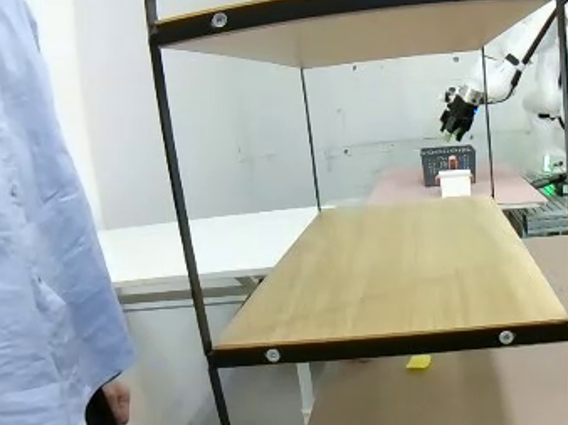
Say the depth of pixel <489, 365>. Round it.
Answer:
about 59 cm
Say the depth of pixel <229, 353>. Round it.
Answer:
about 33 cm
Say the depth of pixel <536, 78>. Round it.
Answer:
about 260 cm
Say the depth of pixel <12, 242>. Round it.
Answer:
about 51 cm
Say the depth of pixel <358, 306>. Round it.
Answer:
about 36 cm
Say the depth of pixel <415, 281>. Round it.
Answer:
about 39 cm
